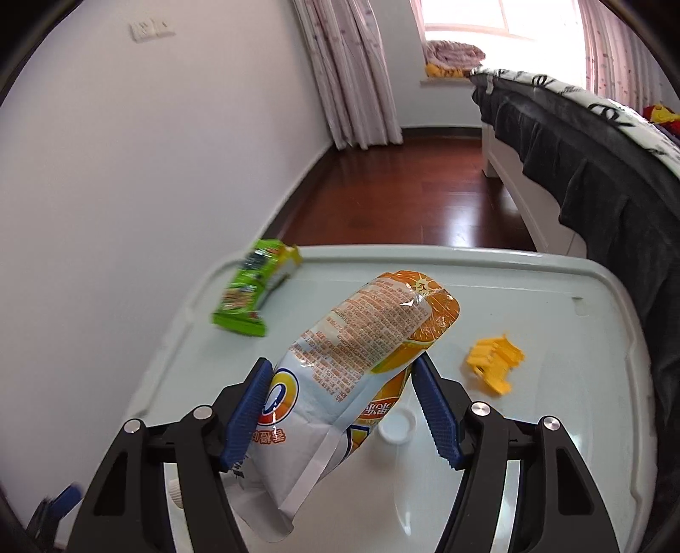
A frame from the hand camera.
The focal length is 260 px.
quick q: point <519, 293> farther from cam than point <366, 200>? Write 1 for yes and 0 for no. 0
Need depth of the green snack wrapper from the camera. Report lengths in millimetres. Not visible? Then just say can't see it. 293 mm.
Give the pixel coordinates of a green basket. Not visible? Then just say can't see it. can't see it
What is the depth value of point <277, 317>, in millimetres? 308 mm.
